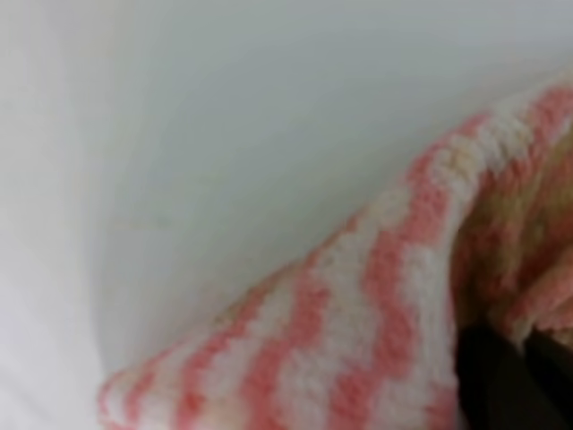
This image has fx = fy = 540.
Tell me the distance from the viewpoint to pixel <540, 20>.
159 millimetres
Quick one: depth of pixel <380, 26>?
160 millimetres
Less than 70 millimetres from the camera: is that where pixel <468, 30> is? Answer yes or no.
no
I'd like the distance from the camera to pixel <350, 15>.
160 millimetres
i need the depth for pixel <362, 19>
160 millimetres
